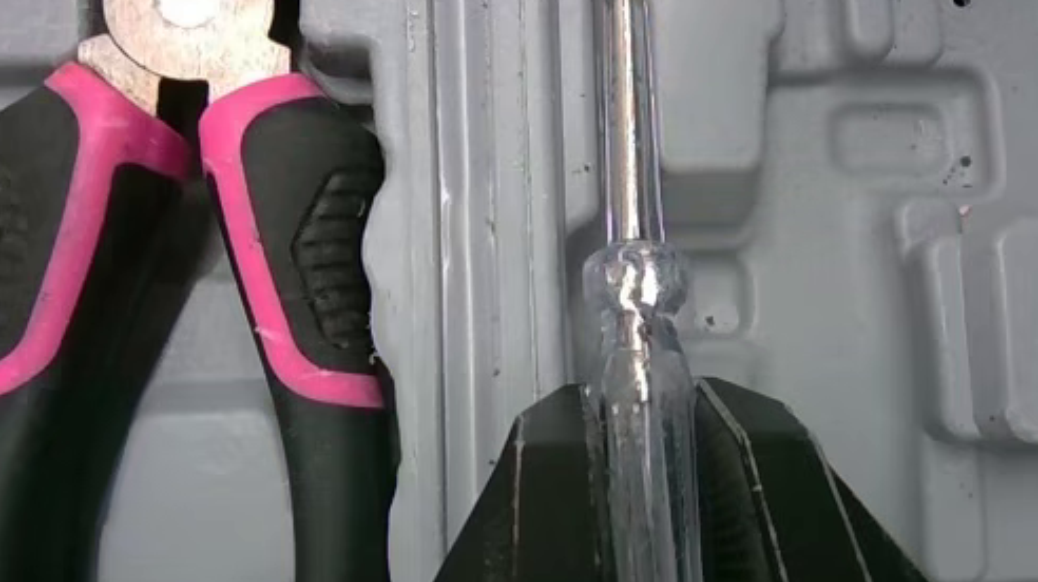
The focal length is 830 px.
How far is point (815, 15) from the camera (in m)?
0.118
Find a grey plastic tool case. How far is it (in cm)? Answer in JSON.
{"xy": [969, 98], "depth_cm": 11.9}
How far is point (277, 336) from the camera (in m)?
0.105
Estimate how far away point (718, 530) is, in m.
0.084
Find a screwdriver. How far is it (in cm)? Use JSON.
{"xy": [640, 389], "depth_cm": 9.7}
